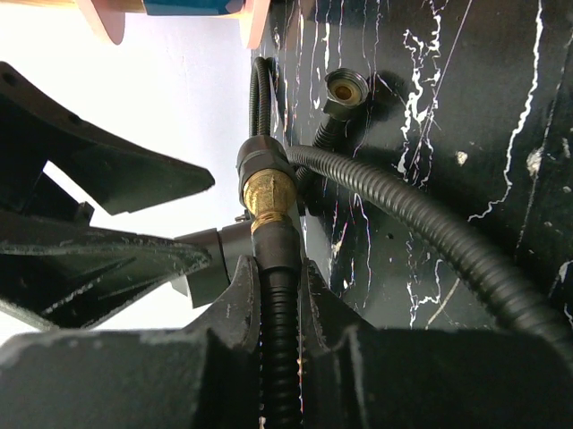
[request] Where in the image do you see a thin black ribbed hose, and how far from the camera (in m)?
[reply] (278, 340), 0.11 meters
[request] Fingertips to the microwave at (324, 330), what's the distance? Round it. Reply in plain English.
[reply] I can't see the microwave here.
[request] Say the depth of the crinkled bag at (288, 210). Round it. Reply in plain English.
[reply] There isn't a crinkled bag in this view.
